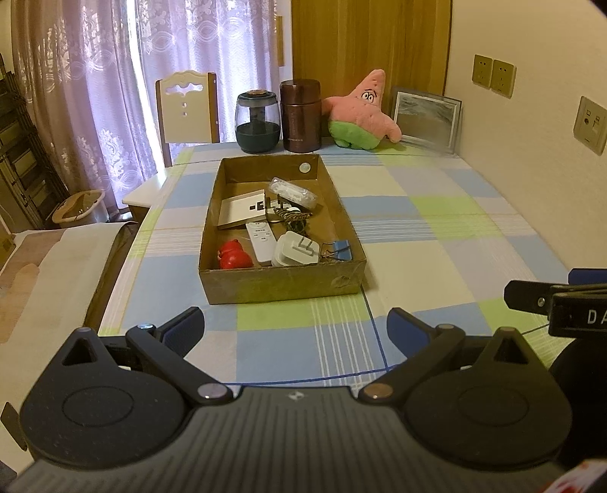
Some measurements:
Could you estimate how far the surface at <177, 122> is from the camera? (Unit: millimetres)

1289 mm

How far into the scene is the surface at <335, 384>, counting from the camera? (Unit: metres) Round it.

0.28 m

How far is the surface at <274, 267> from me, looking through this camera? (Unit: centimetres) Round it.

33 cm

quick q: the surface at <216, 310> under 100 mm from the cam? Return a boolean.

False

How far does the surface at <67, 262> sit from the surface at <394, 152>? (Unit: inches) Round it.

45 in

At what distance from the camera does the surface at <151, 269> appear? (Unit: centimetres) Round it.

41 cm

